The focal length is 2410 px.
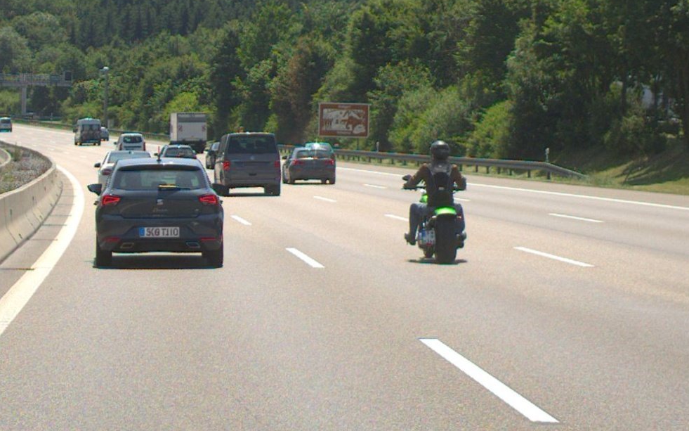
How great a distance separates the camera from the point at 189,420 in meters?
13.8

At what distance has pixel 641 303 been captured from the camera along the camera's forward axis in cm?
2445

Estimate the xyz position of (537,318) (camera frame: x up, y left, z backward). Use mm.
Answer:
(-942, -1783, -22389)

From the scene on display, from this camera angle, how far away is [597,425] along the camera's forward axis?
1363 cm

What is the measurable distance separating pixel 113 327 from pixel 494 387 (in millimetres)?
5847

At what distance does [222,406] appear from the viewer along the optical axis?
14.6 meters

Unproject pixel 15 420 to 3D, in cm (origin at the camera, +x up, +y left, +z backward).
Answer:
(-118, 191, -1390)

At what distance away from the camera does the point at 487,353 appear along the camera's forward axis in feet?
60.6

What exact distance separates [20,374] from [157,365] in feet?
3.70

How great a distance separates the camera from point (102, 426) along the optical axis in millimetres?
13530

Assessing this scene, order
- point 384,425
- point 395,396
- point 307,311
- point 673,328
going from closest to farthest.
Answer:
1. point 384,425
2. point 395,396
3. point 673,328
4. point 307,311

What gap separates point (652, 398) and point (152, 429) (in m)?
3.62

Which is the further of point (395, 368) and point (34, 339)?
point (34, 339)

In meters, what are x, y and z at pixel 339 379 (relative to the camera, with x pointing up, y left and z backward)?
(-1.11, 0.04, -16.39)

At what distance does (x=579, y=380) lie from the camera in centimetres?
1640

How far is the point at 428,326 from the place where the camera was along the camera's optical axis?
2108 centimetres

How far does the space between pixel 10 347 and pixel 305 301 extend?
594 centimetres

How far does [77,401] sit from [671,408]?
363 cm

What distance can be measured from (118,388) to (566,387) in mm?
2922

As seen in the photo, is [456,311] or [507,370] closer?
[507,370]

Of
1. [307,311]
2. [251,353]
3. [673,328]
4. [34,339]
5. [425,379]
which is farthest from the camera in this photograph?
[307,311]

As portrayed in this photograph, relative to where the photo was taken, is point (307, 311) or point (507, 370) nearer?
point (507, 370)

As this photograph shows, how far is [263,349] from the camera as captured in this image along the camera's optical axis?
18.9 m
